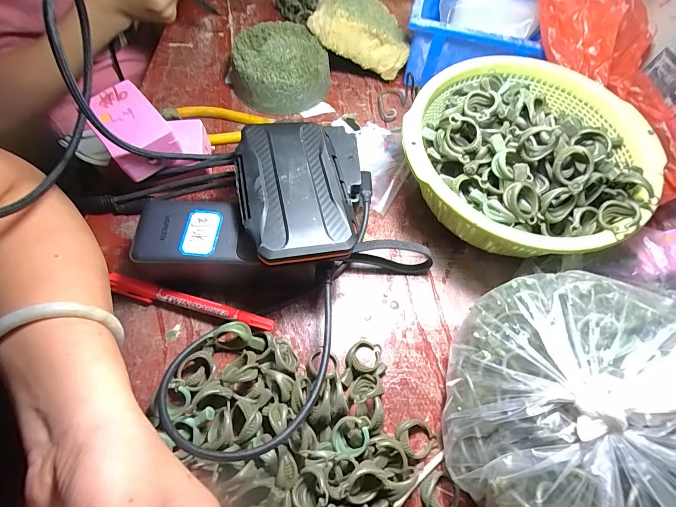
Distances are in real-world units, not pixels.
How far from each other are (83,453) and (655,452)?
26.2cm

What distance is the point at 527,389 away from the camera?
196mm

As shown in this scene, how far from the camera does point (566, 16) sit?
0.33 meters

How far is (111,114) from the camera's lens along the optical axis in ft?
0.90

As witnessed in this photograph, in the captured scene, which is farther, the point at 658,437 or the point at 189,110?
the point at 189,110

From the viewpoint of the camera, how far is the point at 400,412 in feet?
0.82

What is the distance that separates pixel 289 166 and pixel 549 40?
0.29m

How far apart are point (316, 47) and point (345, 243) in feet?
0.89

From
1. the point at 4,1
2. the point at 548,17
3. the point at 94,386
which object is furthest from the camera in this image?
the point at 4,1

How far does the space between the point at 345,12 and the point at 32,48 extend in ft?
1.31

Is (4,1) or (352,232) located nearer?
(352,232)

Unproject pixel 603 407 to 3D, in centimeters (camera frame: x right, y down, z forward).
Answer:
(12.9, 7.5, 16.8)

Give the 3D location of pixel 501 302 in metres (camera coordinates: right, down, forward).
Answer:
(0.112, 0.033, 0.237)

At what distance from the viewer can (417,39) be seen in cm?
38.5

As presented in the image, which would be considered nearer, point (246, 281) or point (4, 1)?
point (246, 281)

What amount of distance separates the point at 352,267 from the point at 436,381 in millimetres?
112

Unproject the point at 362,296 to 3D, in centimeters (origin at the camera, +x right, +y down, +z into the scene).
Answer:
(2.1, 3.6, 29.3)

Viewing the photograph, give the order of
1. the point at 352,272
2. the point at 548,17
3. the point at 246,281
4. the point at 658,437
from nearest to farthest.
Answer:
the point at 658,437 → the point at 246,281 → the point at 352,272 → the point at 548,17

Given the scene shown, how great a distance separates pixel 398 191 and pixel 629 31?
0.29 meters

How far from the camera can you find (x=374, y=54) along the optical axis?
400 millimetres

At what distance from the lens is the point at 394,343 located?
27.4 centimetres

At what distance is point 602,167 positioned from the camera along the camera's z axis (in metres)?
0.25

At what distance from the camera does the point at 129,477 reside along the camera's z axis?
0.15 meters
